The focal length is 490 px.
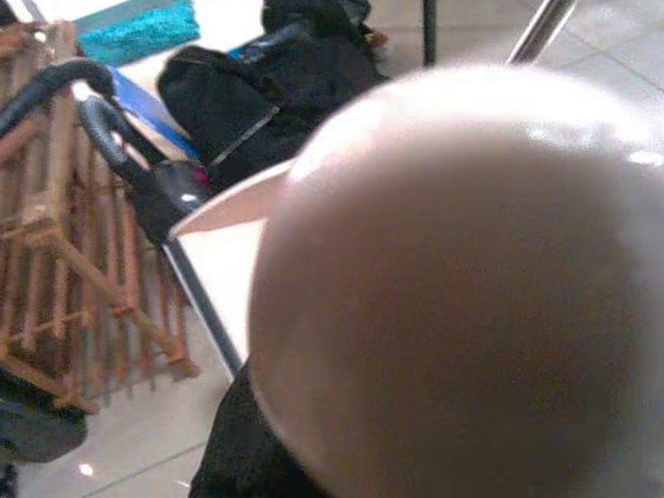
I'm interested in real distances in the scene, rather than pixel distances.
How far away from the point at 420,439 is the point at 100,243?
2.755 ft

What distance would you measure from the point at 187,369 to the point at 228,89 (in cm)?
50.0

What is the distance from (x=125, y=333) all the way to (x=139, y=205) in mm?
289

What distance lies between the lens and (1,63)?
831 mm

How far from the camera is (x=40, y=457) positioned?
848 mm

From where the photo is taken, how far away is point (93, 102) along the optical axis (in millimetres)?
775

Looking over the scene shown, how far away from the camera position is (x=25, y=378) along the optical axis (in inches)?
29.29

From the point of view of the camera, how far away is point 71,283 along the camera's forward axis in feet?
2.50

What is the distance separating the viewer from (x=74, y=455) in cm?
85.6

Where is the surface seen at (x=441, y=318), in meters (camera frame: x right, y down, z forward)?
(0.014, 0.009, 0.061)

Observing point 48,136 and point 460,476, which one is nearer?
point 460,476

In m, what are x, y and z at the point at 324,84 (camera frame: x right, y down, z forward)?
(-0.014, -0.313, 0.925)

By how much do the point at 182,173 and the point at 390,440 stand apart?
0.83 metres

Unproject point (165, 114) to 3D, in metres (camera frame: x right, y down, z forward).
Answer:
(-0.309, -0.250, 0.905)

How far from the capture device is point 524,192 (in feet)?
0.21

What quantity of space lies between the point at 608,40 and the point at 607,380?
4.605 feet

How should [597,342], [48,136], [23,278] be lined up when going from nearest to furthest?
[597,342], [48,136], [23,278]

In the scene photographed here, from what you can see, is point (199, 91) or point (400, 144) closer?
point (400, 144)

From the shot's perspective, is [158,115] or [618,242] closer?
[618,242]

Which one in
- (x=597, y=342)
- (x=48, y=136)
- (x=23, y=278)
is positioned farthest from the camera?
(x=23, y=278)

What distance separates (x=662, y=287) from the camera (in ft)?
0.21

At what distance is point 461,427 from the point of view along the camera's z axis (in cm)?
6.3

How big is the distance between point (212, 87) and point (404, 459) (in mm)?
866
